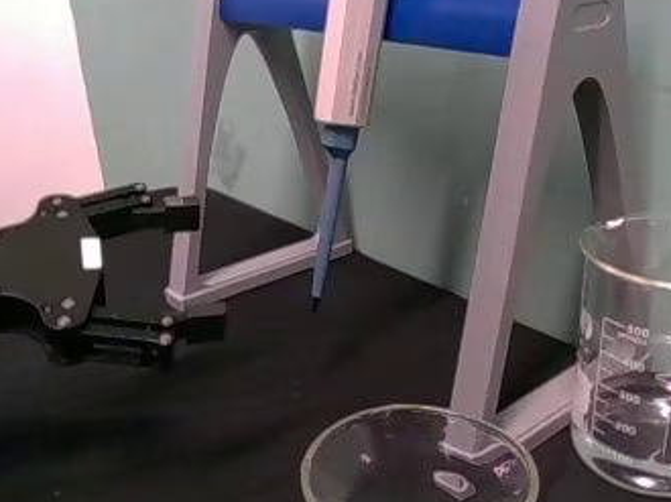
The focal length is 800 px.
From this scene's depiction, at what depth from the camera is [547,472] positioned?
402mm

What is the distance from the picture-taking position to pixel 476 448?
16.8 cm

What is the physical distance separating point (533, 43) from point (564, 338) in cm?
24.5

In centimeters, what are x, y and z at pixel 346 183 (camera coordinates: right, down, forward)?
(1.0, -5.6, 67.3)

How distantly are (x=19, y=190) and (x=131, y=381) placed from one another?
0.610 m

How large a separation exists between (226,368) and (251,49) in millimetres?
338

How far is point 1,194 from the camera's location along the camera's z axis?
101.9 centimetres

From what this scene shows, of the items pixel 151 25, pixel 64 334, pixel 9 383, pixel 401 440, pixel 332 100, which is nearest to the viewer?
pixel 401 440

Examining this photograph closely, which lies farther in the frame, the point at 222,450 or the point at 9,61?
the point at 9,61

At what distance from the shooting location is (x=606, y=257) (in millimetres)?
401

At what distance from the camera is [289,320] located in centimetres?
57.5

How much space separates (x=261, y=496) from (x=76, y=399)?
0.154 meters

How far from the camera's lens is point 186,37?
0.808m

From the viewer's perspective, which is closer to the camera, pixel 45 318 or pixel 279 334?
pixel 45 318

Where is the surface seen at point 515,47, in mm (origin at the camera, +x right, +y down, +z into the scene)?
(80, -90, 354)

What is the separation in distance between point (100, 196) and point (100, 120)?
682 mm

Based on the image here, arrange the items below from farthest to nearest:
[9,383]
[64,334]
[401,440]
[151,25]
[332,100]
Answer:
[151,25] → [9,383] → [332,100] → [64,334] → [401,440]

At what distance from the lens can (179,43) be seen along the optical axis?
0.822 metres

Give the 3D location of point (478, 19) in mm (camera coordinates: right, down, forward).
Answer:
(68, -109, 379)

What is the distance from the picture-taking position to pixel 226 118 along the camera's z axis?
801 mm

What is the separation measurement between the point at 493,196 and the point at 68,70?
0.787m

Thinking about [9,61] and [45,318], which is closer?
[45,318]

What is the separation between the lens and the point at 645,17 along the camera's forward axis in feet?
1.382
